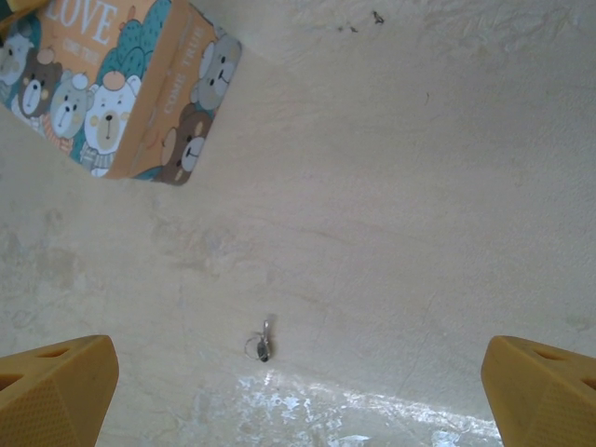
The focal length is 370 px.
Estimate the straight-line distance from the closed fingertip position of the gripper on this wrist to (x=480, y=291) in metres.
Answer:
0.143

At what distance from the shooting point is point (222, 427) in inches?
10.81

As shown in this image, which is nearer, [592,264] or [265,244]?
[592,264]

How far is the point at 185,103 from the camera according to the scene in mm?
257

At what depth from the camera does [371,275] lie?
0.225 metres

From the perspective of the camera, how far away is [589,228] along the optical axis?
6.92 inches

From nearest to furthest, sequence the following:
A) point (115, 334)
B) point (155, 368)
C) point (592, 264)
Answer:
point (592, 264) < point (155, 368) < point (115, 334)

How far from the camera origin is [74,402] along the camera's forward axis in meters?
0.079

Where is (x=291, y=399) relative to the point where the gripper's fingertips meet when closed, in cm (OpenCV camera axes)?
(-0.4, 8.7, 15.5)

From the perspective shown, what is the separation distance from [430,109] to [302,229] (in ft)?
0.356

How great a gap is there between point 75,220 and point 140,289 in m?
0.115

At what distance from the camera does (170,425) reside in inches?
11.77

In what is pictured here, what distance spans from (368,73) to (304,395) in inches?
8.42

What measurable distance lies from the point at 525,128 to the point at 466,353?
12.4cm

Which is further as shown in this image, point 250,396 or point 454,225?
point 250,396

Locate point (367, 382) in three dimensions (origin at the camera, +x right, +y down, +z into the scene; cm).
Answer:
(4.4, 9.9, 22.4)

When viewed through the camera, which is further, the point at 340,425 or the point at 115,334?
the point at 115,334

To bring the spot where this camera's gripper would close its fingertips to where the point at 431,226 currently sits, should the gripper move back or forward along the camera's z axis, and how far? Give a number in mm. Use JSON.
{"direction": "forward", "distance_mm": 116}

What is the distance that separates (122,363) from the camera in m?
0.328

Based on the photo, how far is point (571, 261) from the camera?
179 mm

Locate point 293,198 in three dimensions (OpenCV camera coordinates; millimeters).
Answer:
(-1, -15, 252)

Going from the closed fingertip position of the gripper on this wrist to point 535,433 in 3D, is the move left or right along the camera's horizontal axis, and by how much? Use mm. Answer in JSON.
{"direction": "right", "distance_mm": 49}

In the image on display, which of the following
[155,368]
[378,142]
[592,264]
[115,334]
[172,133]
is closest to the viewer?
[592,264]

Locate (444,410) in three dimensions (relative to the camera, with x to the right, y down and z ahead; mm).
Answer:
(83, 106, 203)

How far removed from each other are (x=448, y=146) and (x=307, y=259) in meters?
0.111

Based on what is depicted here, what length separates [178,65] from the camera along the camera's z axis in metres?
0.236

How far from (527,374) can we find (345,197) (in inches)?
6.51
